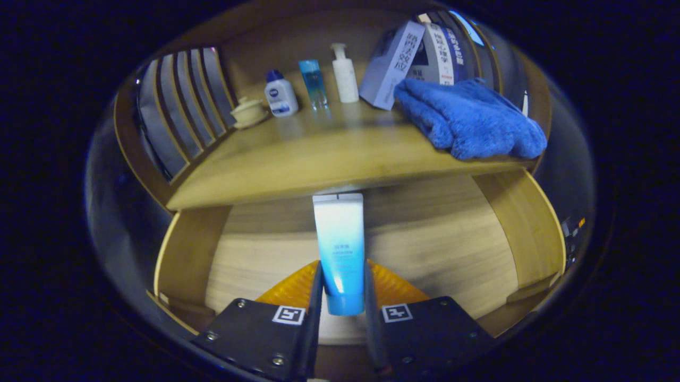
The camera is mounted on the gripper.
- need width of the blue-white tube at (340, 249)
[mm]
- around 38 mm
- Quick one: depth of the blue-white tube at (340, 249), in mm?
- around 137 mm
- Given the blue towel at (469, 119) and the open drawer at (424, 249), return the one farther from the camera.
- the open drawer
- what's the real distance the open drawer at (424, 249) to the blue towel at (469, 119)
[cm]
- around 19.5 cm
